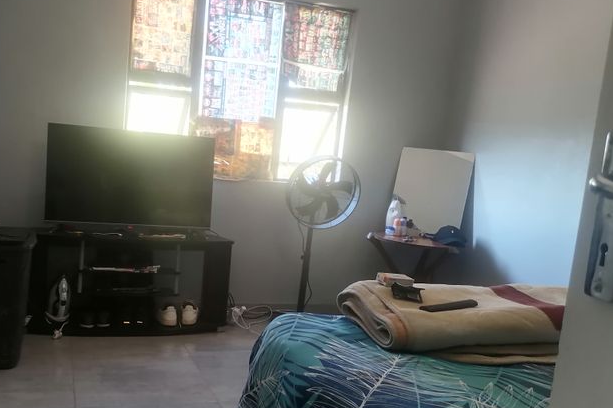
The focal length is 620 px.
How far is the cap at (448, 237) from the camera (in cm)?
381.2
